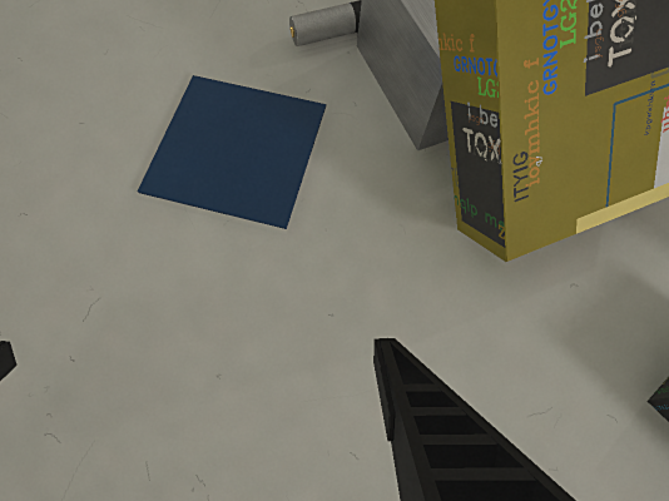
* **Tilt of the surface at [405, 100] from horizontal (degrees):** 90
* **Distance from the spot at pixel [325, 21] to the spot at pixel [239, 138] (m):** 0.109
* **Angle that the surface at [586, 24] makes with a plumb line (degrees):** 40
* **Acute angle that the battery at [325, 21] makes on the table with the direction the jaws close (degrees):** 18
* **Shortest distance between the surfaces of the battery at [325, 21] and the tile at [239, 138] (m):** 0.044
